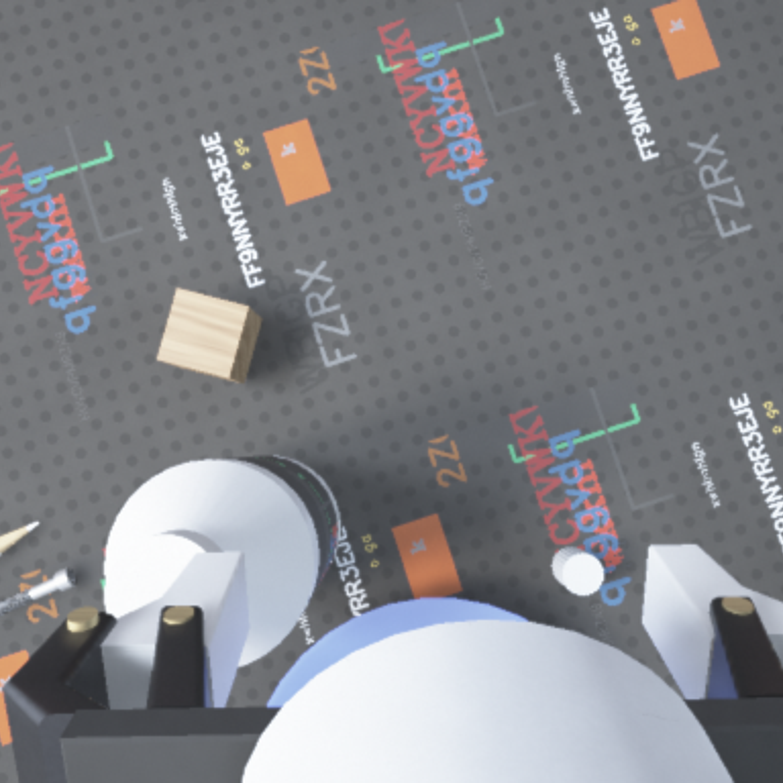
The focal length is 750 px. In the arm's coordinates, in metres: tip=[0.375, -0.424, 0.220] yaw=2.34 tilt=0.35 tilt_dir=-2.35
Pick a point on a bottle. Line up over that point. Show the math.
Bottle: pixel (229, 523)
Spot straight below the gripper: (419, 505)
Error right in the image ~ -0.060 m
Error up in the image ~ 0.006 m (measured in the arm's xy plane; from this camera angle, the point appears below the landing spot)
Image right, in the arm's axes = (cos(yaw), sin(yaw)) = (cos(2.34), sin(2.34)) = (-0.696, 0.718)
Image up, in the arm's axes = (-sin(yaw), cos(yaw)) = (-0.718, -0.696)
Move = error right * image right + error up * image up = -0.060 * (-0.696, 0.718) + 0.006 * (-0.718, -0.696) = (0.037, -0.047) m
Goal = tip + move = (0.375, -0.424) + (0.037, -0.047) = (0.412, -0.471) m
Length of the move = sqrt(0.037**2 + (-0.047)**2) = 0.060 m
Lined up already (within 0.02 m)? 0.060 >= 0.02, so no
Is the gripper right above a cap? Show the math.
Cap: pixel (578, 569)
Spot straight below the gripper: (419, 505)
Error right in the image ~ 0.066 m
Error up in the image ~ -0.027 m
Image right, in the arm's axes = (cos(yaw), sin(yaw)) = (cos(2.34), sin(2.34)) = (-0.696, 0.718)
Image up, in the arm's axes = (-sin(yaw), cos(yaw)) = (-0.718, -0.696)
Move = error right * image right + error up * image up = 0.066 * (-0.696, 0.718) + (-0.027) * (-0.718, -0.696) = (-0.027, 0.066) m
Goal = tip + move = (0.375, -0.424) + (-0.027, 0.066) = (0.348, -0.358) m
Length of the move = sqrt((-0.027)**2 + 0.066**2) = 0.071 m
Lined up (within 0.02 m)? 0.071 >= 0.02, so no
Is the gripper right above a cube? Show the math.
Cube: pixel (211, 335)
Spot straight below the gripper: (419, 505)
Error right in the image ~ -0.089 m
Error up in the image ~ 0.076 m
Image right, in the arm's axes = (cos(yaw), sin(yaw)) = (cos(2.34), sin(2.34)) = (-0.696, 0.718)
Image up, in the arm's axes = (-sin(yaw), cos(yaw)) = (-0.718, -0.696)
Move = error right * image right + error up * image up = -0.089 * (-0.696, 0.718) + 0.076 * (-0.718, -0.696) = (0.007, -0.117) m
Goal = tip + move = (0.375, -0.424) + (0.007, -0.117) = (0.382, -0.541) m
Length of the move = sqrt(0.007**2 + (-0.117)**2) = 0.117 m
Lined up (within 0.02 m)? 0.117 >= 0.02, so no
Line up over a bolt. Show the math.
Bolt: pixel (45, 588)
Spot straight below the gripper: (419, 505)
Error right in the image ~ -0.168 m
Error up in the image ~ -0.033 m
Image right, in the arm's axes = (cos(yaw), sin(yaw)) = (cos(2.34), sin(2.34)) = (-0.696, 0.718)
Image up, in the arm's axes = (-sin(yaw), cos(yaw)) = (-0.718, -0.696)
Move = error right * image right + error up * image up = -0.168 * (-0.696, 0.718) + (-0.033) * (-0.718, -0.696) = (0.141, -0.098) m
Goal = tip + move = (0.375, -0.424) + (0.141, -0.098) = (0.516, -0.522) m
Length of the move = sqrt(0.141**2 + (-0.098)**2) = 0.172 m
Lined up already (within 0.02 m)? 0.172 >= 0.02, so no
